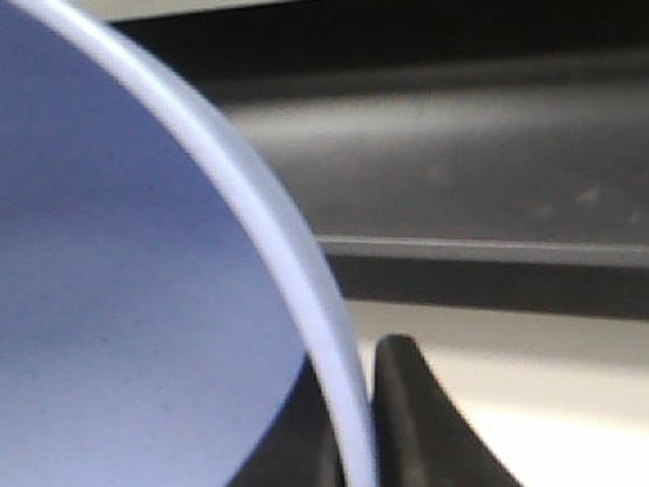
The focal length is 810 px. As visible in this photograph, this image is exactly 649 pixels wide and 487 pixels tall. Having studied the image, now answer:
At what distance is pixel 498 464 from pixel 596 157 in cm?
25.7

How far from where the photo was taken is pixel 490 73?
344mm

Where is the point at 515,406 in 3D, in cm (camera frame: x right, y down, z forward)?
(8.5, 7.2, 36.7)

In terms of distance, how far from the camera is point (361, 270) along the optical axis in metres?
0.325

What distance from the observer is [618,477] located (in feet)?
1.136

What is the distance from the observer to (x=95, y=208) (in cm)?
14.3

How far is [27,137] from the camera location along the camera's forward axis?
0.451 ft

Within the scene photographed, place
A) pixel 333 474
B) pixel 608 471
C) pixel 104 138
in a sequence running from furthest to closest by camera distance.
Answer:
pixel 608 471
pixel 104 138
pixel 333 474

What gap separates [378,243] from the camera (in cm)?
32.3

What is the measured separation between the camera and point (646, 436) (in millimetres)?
341

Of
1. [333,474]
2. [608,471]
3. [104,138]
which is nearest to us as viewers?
[333,474]

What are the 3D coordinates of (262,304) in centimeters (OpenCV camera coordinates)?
(-1.0, 1.0, 13.7)

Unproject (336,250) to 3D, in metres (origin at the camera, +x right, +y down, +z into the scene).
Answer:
(0.005, 0.003, 0.329)

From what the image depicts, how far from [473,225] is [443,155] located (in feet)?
0.118

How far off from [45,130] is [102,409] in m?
0.052

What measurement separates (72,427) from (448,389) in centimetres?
25.1

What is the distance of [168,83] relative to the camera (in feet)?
0.310

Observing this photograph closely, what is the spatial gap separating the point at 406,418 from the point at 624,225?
0.235 meters

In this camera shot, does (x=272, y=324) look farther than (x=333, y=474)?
Yes

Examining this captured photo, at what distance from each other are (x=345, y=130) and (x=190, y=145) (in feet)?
0.920

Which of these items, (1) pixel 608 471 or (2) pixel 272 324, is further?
(1) pixel 608 471

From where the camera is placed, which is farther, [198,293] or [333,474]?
[198,293]

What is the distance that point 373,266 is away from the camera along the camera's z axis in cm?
32.2
